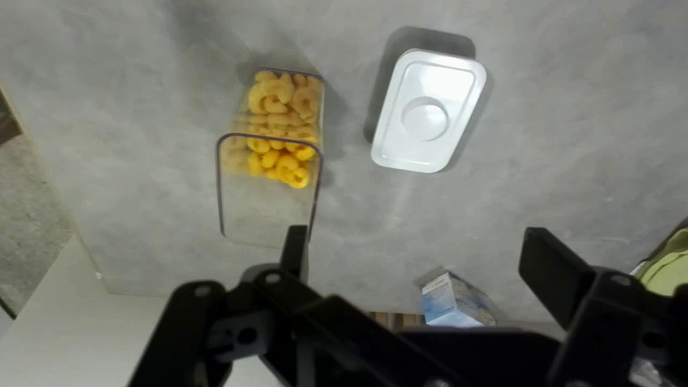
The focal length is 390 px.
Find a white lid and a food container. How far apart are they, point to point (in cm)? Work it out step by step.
White lid: at (438, 79), depth ~ 45.6 cm
Food container: at (280, 112), depth ~ 46.4 cm
Offset across the image ~ 18.7 cm
Depth offset = 46.4 - 45.6 = 0.8 cm
Total distance = sqrt(offset across the image**2 + depth offset**2) = sqrt(18.7**2 + 0.8**2) = 18.7 cm
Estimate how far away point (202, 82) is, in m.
0.491
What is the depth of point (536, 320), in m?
0.843
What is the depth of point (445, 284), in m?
0.720
